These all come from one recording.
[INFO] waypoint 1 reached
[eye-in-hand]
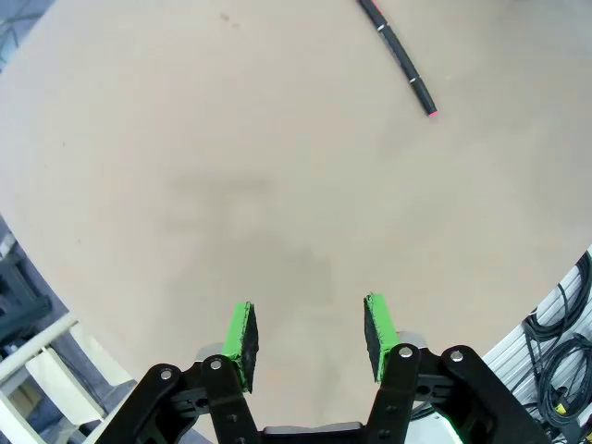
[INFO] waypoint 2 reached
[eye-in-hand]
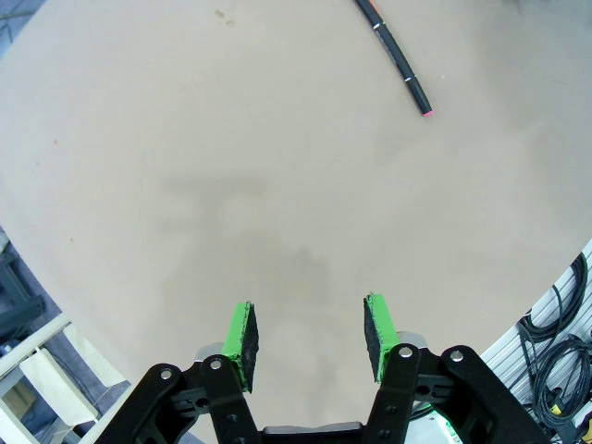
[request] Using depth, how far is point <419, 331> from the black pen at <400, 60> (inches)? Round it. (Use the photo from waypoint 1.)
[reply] ~10in
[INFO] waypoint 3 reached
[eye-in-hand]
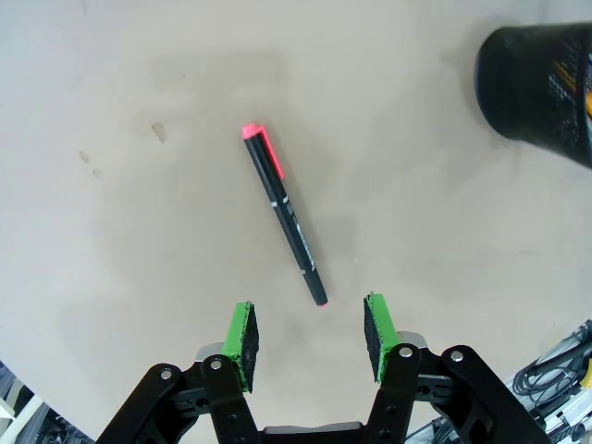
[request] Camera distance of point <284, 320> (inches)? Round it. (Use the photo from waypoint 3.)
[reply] ~10in
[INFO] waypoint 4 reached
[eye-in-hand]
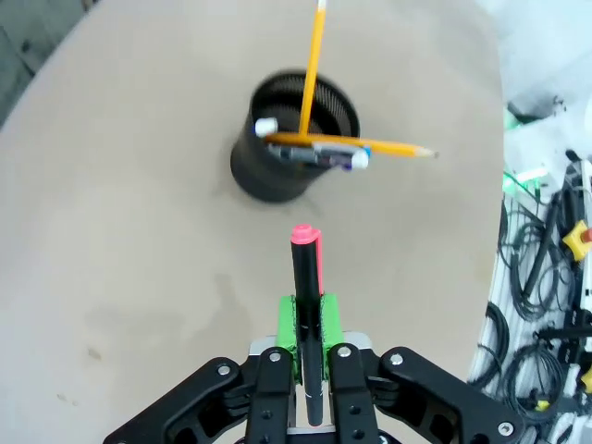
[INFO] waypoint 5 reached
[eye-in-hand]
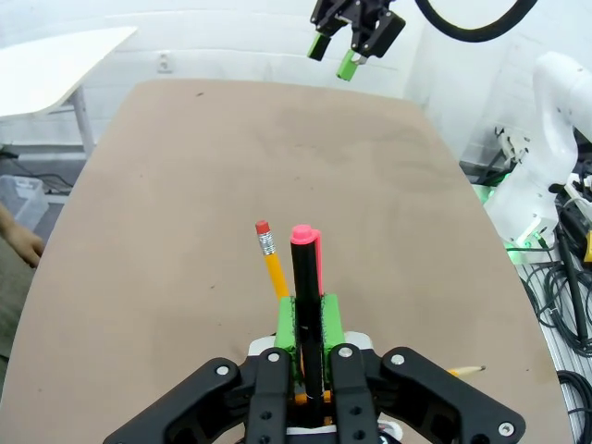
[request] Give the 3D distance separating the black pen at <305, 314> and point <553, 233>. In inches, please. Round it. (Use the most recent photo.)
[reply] ~30in
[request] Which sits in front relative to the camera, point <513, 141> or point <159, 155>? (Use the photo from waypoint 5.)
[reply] Point <159, 155>
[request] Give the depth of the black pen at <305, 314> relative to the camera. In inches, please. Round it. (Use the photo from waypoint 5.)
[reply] ~5in
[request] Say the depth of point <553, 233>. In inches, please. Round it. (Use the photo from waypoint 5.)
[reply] ~24in
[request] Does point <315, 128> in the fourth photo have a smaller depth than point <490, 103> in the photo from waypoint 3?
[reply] No
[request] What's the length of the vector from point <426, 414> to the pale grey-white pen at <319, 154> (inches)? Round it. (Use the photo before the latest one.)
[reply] ~7in
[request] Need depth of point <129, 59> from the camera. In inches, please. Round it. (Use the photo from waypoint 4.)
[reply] ~11in
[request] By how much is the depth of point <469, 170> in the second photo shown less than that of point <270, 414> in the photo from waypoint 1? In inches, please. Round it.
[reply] 2in
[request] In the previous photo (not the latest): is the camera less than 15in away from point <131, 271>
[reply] Yes
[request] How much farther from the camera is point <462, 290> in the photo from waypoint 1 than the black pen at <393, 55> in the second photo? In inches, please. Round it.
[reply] 2in
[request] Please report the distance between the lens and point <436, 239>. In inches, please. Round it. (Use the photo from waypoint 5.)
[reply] ~16in
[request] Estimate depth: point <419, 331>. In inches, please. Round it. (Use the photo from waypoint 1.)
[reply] ~12in
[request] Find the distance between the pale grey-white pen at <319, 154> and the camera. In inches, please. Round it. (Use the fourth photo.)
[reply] ~9in
